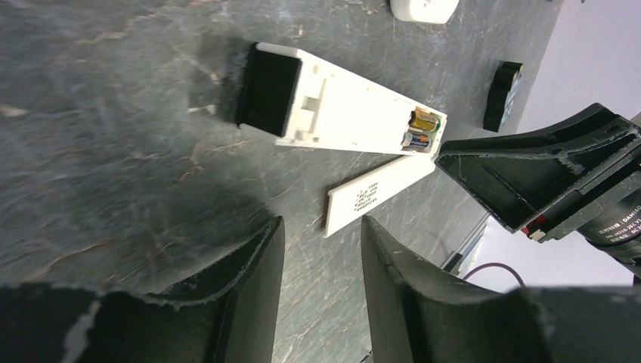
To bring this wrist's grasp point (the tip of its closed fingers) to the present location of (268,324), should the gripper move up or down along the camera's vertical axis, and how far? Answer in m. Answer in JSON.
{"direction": "down", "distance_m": 0.026}

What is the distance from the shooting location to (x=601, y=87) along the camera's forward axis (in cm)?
54.9

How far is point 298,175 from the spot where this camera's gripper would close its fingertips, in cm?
2.5

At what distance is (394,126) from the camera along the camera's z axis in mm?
157

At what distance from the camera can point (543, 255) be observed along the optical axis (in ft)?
2.253

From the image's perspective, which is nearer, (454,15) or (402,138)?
(402,138)

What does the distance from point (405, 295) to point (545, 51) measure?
2.249 feet

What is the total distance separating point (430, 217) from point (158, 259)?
29.6 cm

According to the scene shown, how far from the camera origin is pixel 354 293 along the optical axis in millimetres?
258

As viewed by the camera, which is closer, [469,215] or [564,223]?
[564,223]

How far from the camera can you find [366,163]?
0.198m

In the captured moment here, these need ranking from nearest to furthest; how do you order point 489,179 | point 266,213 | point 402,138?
point 266,213, point 402,138, point 489,179

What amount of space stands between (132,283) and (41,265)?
1.05 inches

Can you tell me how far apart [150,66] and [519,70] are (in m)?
0.384

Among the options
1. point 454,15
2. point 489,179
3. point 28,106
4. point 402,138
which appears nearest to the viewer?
point 28,106

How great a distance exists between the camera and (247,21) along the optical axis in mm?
103

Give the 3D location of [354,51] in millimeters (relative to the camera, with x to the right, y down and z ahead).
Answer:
(13, -60, 151)

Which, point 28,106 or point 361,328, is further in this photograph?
point 361,328

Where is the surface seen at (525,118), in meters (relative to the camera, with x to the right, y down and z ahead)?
(0.387, -0.124, 0.628)

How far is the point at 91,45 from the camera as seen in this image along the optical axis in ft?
0.246

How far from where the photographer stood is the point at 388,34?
0.168 metres

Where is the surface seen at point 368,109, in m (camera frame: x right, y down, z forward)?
(0.017, -0.030, 0.133)

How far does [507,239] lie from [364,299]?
579mm

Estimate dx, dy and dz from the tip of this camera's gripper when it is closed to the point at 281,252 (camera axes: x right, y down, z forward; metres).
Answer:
(-0.016, 0.010, -0.015)

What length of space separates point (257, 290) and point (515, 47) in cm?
42.5

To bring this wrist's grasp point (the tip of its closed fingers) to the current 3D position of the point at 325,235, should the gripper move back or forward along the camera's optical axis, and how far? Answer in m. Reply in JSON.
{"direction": "forward", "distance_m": 0.034}

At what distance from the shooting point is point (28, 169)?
0.244 ft
